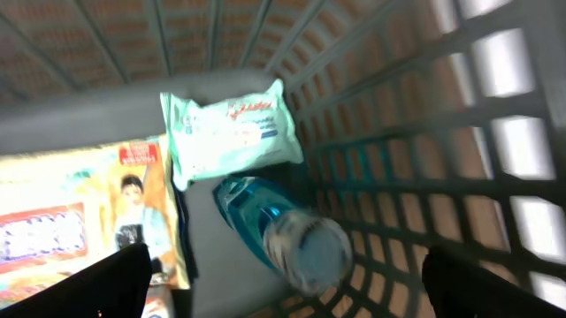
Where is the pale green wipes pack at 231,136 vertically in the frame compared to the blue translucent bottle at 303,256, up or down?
up

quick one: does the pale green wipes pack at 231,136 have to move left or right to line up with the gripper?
right

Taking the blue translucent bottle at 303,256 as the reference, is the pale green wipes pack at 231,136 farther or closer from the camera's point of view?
farther

